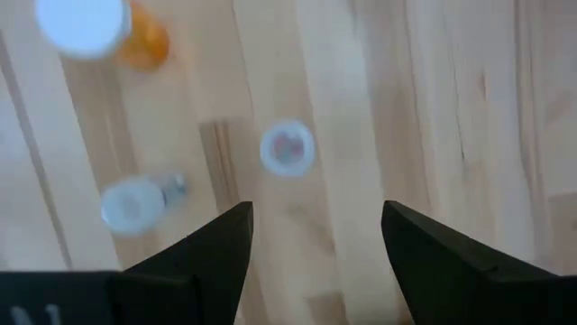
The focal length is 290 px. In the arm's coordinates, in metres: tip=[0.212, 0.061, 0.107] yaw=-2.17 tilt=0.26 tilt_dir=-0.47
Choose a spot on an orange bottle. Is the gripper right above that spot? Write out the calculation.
Orange bottle: at (99, 26)
Where the gripper would land: (310, 171)
Error right in the picture ≈ -0.112 m
Error up in the picture ≈ 0.084 m
Picture right, in the arm's axes = (cos(yaw), sin(yaw)) = (cos(-2.17), sin(-2.17)) = (-0.564, -0.826)
Picture up, in the arm's axes = (-sin(yaw), cos(yaw)) = (0.826, -0.564)
Move = error right × picture right + error up × picture up = -0.112 × (-0.564, -0.826) + 0.084 × (0.826, -0.564) = (0.133, 0.045) m
Goal = tip + move = (0.212, 0.061) + (0.133, 0.045) = (0.345, 0.106) m
Length of the move = √(0.133² + 0.045²) = 0.140 m
Lined up (within 0.02 m)? 0.140 ≥ 0.02, so no
